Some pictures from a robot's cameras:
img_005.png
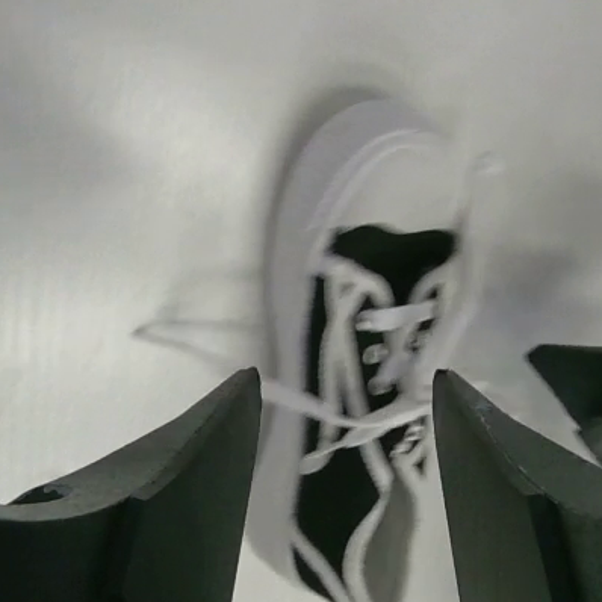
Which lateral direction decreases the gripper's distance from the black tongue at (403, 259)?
Right.
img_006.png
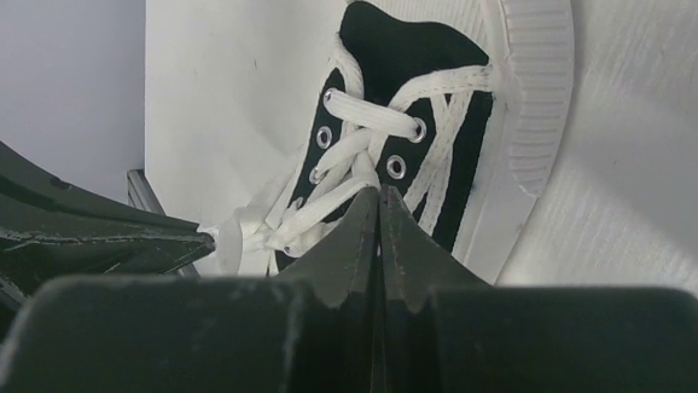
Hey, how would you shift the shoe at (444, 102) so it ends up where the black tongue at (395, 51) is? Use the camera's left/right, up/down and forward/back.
0.6 inches to the left, 0.8 inches up, 0.7 inches forward.
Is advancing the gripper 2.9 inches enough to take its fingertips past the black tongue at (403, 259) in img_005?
No.
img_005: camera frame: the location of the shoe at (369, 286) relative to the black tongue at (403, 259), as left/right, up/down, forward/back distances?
0.6 inches to the left, 0.5 inches down, 0.5 inches back.
